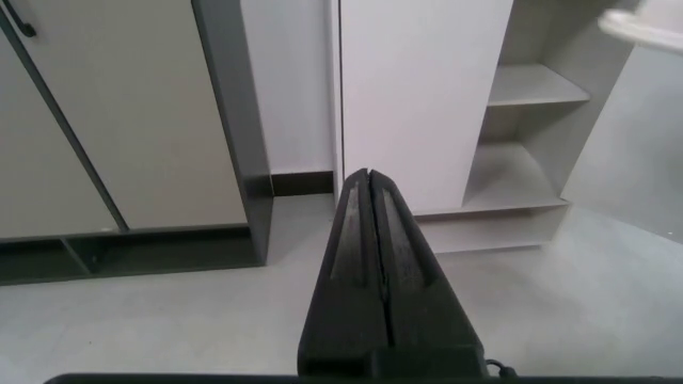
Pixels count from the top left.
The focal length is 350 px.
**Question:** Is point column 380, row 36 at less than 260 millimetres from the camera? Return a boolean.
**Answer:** False

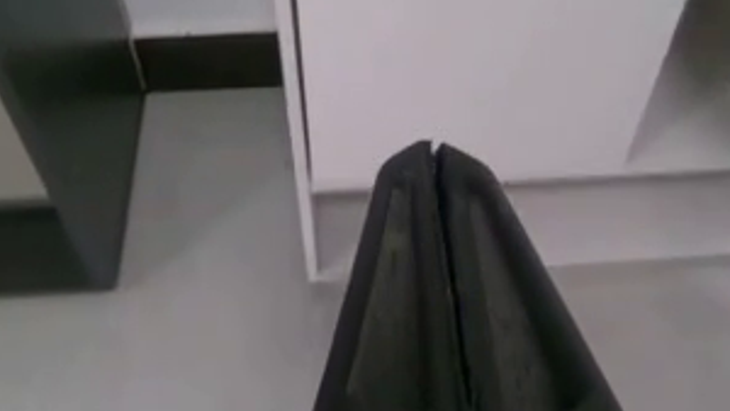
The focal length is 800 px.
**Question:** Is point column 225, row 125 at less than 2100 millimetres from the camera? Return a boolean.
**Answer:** True

